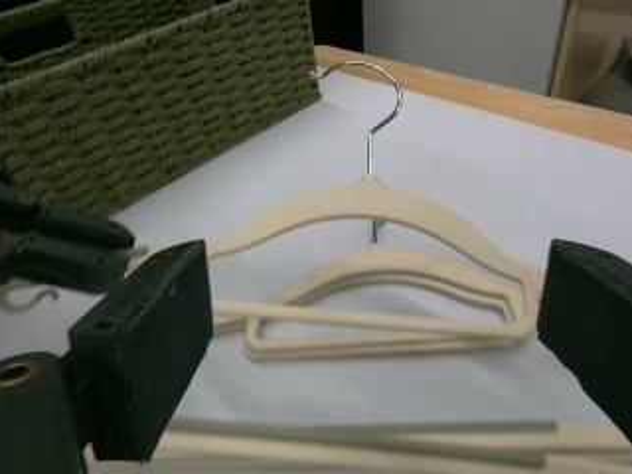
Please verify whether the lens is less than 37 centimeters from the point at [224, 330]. Yep
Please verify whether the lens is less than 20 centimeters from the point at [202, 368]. Nope
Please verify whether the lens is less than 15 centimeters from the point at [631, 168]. Nope
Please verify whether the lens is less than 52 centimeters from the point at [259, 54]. Yep
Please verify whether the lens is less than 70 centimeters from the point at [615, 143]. Yep
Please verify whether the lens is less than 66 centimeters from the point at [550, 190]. Yep
